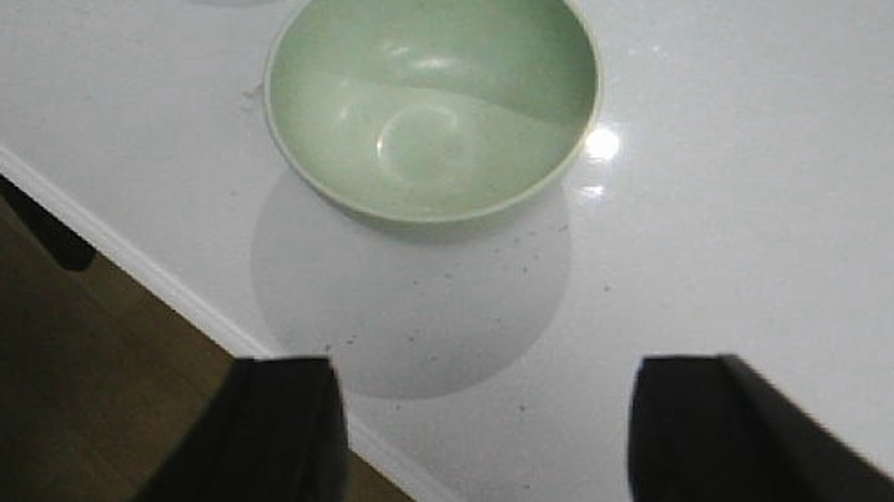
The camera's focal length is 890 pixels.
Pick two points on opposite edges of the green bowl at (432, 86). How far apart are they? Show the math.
Real size: about 12.8 cm
Edge pixels: (265, 87), (599, 87)
Size in pixels = 599 - 265 = 334 px
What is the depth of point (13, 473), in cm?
106.4
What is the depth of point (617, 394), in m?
0.34
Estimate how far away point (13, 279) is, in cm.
119.0
